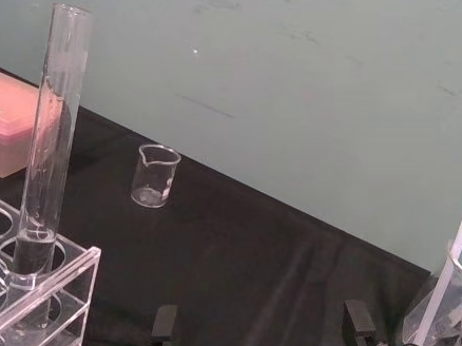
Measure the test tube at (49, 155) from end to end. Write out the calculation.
Actual size ≈ 13.0 cm
Edge pixels: (30, 273), (74, 6)
Size in pixels = √((74 − 30)² + (273 − 6)²) = 271 px
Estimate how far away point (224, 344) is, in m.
0.282
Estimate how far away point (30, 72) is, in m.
0.901
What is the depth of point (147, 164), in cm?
36.9
